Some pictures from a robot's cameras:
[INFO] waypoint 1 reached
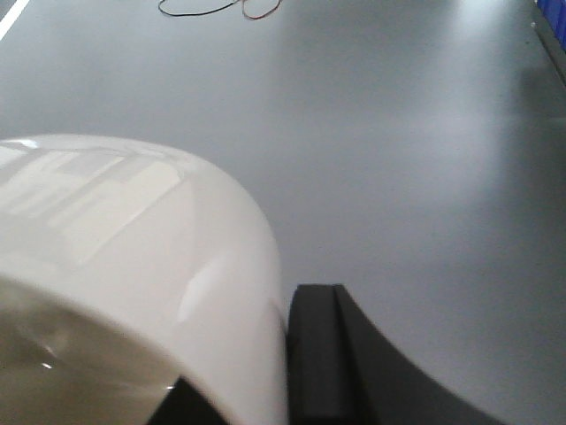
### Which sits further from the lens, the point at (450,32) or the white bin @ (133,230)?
It's the point at (450,32).

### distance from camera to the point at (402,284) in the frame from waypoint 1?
Looks like 1.2 metres.

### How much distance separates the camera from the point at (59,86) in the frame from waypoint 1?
The point at (59,86) in the frame from waypoint 1 sits about 2.0 metres away.

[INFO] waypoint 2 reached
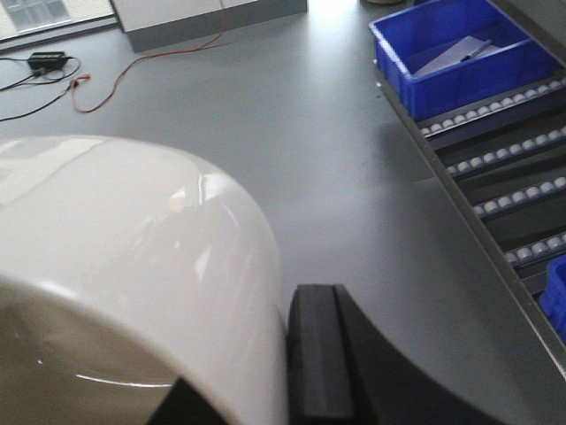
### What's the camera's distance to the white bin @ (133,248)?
Close to 0.1 metres.

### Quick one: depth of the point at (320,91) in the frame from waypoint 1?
Roughly 1.7 metres from the viewpoint.

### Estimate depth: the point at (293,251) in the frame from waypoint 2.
About 1.3 metres.

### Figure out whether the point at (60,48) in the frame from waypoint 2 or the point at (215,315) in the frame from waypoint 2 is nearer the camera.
The nearer one is the point at (215,315) in the frame from waypoint 2.

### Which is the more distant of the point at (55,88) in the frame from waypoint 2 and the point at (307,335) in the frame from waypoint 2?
The point at (55,88) in the frame from waypoint 2 is the more distant one.

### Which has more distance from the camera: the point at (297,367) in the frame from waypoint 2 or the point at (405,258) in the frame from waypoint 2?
The point at (405,258) in the frame from waypoint 2 is more distant.

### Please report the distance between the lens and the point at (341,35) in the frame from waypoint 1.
It's 1.9 metres away.

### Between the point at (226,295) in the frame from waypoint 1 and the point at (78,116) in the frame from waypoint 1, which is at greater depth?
The point at (78,116) in the frame from waypoint 1 is further away.

